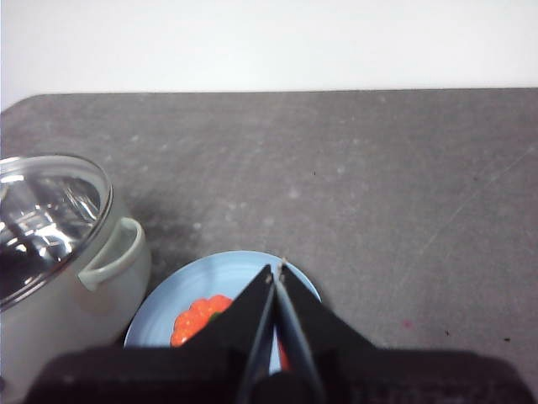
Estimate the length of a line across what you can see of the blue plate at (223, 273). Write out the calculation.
True span ≈ 16.0 cm
Edges: (124, 342), (252, 251)
Span in the image = √((252 − 124)² + (342 − 251)²) = 157 px
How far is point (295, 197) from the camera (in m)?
0.542
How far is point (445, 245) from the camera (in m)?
0.446
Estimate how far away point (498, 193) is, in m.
0.499
